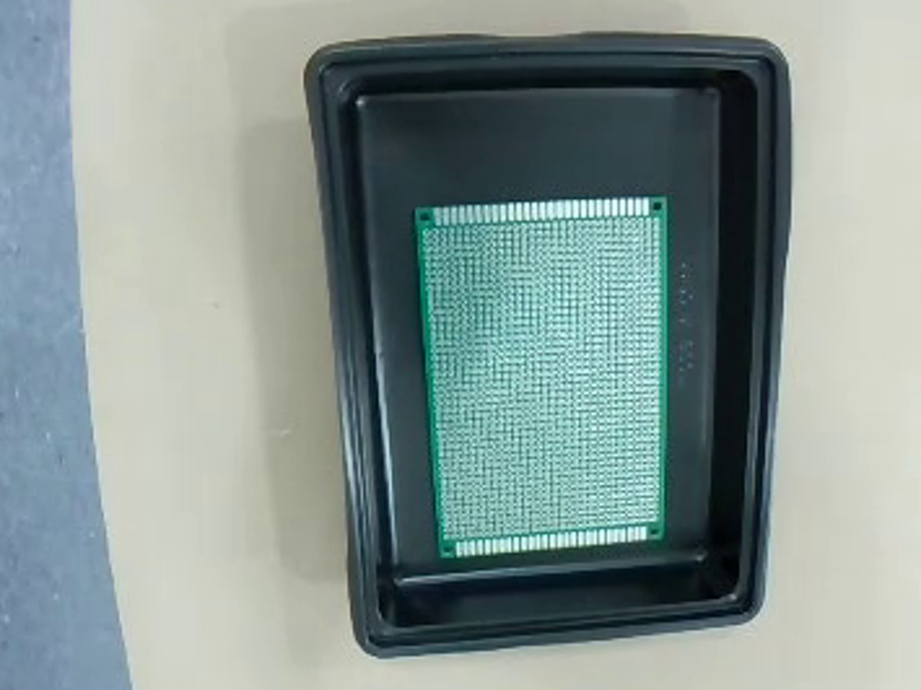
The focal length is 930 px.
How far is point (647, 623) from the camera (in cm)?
30.9
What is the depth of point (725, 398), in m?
0.30
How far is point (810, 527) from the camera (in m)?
0.33
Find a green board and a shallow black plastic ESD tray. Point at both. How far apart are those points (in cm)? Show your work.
Green board: pixel (540, 291), depth ≈ 29.0 cm
Shallow black plastic ESD tray: pixel (426, 123), depth ≈ 26.7 cm
Difference across the image ≈ 6.0 cm
Depth difference = 29.0 − 26.7 = 2.3 cm
Total distance = √(difference across the image² + depth difference²) = √(6.0² + 2.3²) = 6.4 cm
